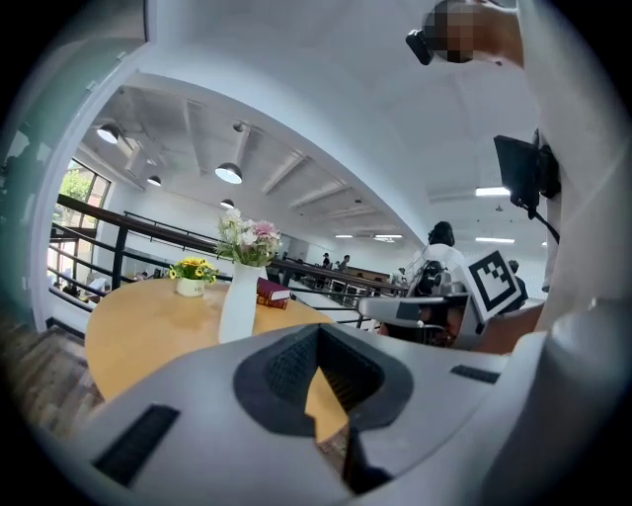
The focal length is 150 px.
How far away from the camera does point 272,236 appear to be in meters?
0.34

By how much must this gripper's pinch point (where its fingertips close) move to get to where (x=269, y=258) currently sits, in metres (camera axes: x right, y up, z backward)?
(-0.126, 0.042, -0.250)

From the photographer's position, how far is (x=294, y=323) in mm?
612

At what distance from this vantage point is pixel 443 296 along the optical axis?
0.13m

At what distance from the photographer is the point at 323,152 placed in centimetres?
129.4

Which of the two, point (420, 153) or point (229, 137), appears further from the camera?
point (229, 137)

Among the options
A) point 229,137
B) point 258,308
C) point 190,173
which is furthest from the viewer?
point 190,173

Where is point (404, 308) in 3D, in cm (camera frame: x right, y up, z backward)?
(9.9, -6.2, -14.8)

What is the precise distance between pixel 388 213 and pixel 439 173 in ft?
5.98

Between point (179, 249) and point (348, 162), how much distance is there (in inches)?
230.78

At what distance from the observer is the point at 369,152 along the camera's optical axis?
176.7 centimetres

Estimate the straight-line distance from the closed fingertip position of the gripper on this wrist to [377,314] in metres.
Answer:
0.09

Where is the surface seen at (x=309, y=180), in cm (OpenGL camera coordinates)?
(-21.3, 225.0, -429.7)

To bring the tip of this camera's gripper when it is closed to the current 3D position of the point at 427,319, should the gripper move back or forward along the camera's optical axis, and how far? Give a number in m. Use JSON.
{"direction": "forward", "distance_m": 0.027}

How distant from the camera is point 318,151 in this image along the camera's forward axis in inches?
50.98

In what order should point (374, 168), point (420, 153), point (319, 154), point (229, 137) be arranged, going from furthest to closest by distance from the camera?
1. point (229, 137)
2. point (420, 153)
3. point (374, 168)
4. point (319, 154)

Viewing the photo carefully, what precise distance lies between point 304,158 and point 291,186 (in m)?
1.71

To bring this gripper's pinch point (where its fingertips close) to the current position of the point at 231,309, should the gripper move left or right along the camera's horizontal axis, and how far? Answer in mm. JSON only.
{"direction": "left", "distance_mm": 218}

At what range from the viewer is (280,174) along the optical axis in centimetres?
416.9

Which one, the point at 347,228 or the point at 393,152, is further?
the point at 347,228

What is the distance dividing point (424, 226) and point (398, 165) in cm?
160.1

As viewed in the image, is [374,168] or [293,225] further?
[293,225]

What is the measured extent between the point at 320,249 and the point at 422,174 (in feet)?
14.15

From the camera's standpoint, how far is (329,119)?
1339 millimetres

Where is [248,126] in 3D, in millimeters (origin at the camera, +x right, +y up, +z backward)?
(-1273, 2390, -2139)

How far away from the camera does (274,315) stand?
633 mm

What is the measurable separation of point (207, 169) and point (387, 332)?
6487 millimetres
